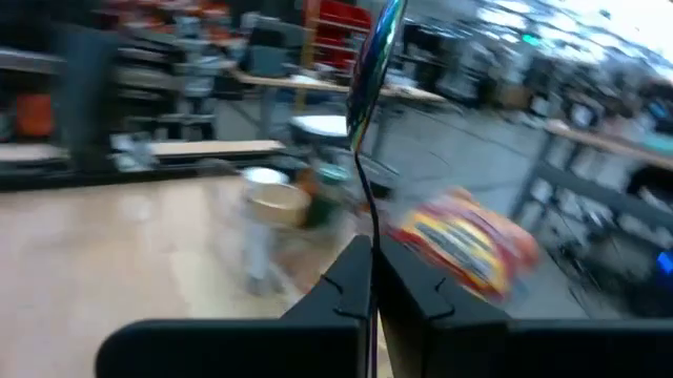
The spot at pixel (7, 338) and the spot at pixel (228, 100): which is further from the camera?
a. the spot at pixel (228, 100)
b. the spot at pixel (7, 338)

a

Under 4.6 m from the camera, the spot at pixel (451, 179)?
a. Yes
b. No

a

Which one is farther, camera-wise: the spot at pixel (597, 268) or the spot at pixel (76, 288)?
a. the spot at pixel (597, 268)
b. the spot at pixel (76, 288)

a

